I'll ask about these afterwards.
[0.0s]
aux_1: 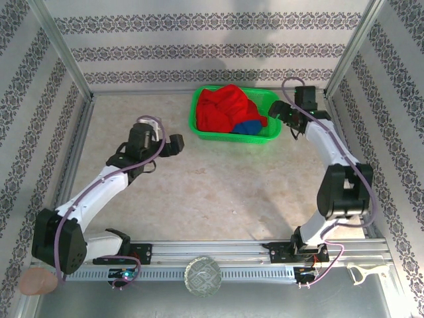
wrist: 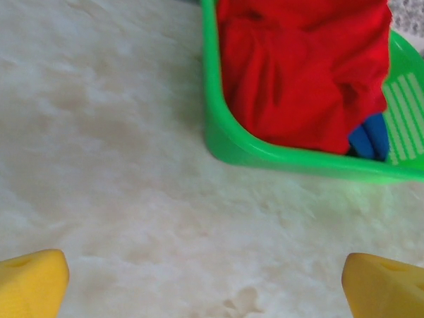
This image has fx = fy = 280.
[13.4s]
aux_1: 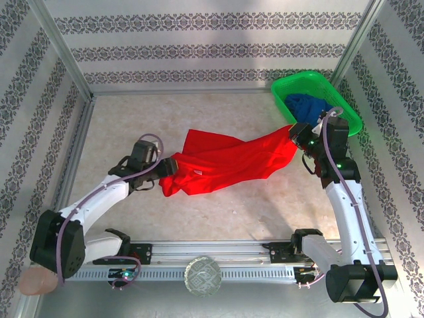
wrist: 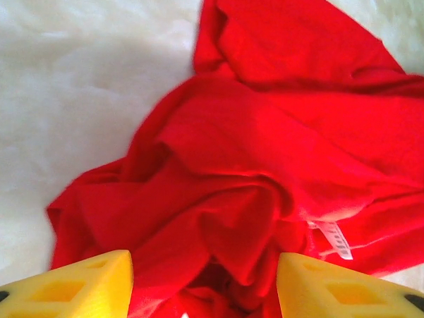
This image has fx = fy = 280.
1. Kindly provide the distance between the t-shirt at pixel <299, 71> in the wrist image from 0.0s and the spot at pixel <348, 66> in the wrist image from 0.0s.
The distance is about 70 mm.
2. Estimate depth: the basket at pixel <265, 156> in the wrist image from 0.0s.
Around 240 mm.
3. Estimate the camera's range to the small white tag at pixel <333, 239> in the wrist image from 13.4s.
173 mm, roughly.
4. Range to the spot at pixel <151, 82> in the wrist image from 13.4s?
It's 190 mm away.
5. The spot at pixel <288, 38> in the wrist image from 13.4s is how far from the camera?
I'd estimate 251 mm.
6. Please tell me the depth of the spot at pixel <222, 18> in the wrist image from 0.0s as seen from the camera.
Somewhere near 318 mm.
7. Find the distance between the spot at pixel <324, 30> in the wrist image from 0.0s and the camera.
Maybe 308 mm.
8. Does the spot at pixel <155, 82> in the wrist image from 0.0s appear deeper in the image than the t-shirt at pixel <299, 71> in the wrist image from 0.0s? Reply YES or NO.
YES
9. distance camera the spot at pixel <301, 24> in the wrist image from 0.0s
319 mm or so.
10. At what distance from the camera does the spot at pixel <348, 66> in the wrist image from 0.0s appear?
The spot at pixel <348, 66> in the wrist image from 0.0s sits about 309 mm away.
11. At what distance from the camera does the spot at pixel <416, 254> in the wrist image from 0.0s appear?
The camera is 401 mm from the spot at pixel <416, 254> in the wrist image from 0.0s.
